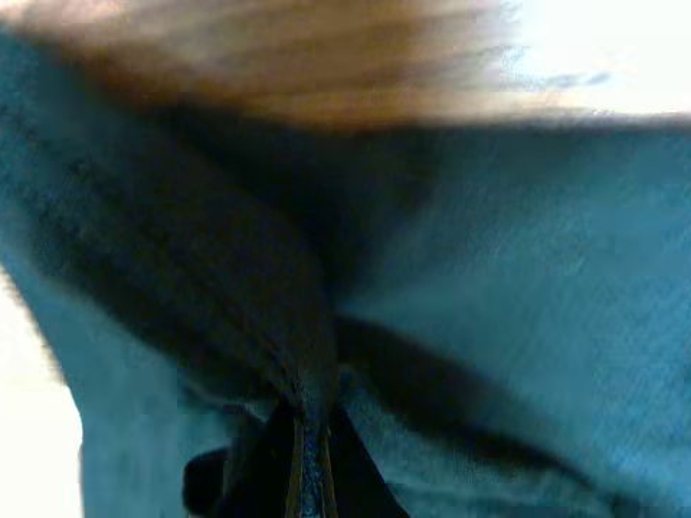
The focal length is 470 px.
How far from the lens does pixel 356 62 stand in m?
0.084

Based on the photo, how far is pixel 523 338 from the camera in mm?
106

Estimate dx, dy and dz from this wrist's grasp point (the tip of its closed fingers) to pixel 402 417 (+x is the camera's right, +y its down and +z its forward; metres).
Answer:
(0.021, 0.007, 0.025)

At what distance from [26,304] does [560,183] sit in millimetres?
133

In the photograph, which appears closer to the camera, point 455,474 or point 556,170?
point 556,170

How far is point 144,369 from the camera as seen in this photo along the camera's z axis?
4.94 inches

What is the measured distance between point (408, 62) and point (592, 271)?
5.5 cm

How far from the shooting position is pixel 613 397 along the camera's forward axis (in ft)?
0.357

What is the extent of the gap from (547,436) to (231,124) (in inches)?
4.11

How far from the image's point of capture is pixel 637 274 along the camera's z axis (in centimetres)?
9.5

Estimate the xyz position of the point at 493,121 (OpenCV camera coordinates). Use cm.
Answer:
(2.7, -2.5, 8.6)

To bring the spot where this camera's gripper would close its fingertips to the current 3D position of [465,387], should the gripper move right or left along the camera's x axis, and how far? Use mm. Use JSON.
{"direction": "right", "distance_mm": 36}

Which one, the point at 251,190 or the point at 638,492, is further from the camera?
the point at 638,492

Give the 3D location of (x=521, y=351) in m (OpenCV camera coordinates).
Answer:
(0.040, 0.021, 0.108)

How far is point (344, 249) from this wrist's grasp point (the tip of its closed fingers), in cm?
3.7

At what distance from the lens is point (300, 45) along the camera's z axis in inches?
3.29

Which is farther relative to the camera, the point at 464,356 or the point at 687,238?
the point at 464,356

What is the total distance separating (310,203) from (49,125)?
0.183 feet

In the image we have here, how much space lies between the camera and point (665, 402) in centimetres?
10.7

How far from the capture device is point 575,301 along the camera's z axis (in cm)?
10.0

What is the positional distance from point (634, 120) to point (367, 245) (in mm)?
53

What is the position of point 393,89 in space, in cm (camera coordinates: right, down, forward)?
(0.9, -3.1, 8.6)

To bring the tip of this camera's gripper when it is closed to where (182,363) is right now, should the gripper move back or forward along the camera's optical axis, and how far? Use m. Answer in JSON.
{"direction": "forward", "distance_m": 0.018}

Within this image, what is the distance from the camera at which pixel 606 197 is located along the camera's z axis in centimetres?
8.8

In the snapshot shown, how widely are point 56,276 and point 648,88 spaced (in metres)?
0.126
